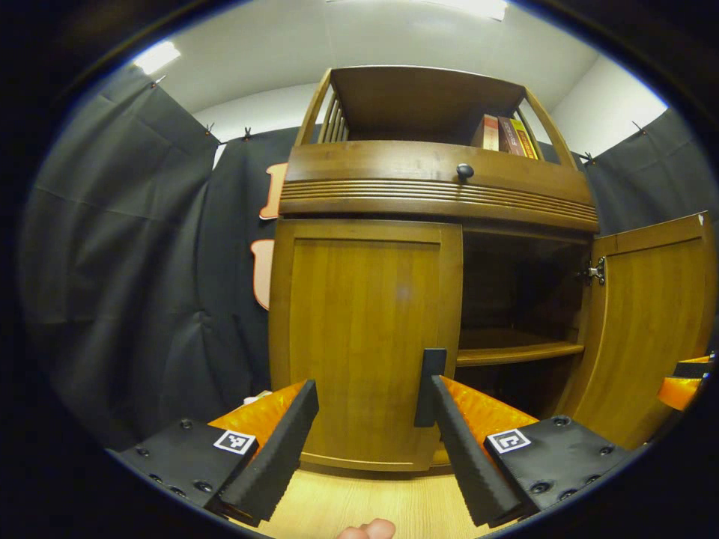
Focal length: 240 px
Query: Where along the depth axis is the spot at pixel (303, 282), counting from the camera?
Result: 13.8 inches
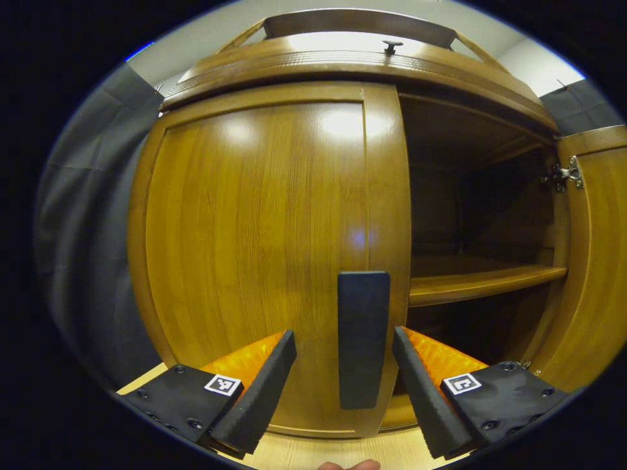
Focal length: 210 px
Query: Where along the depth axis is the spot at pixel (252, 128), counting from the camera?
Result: 6.3 inches
